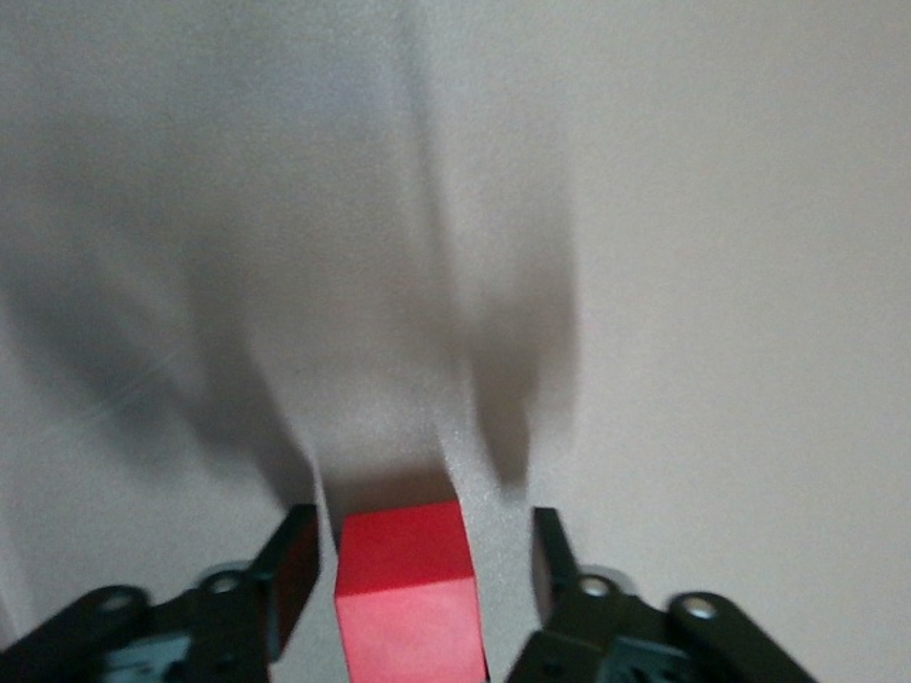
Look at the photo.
the red cube lateral offset: Left by 0.2 centimetres
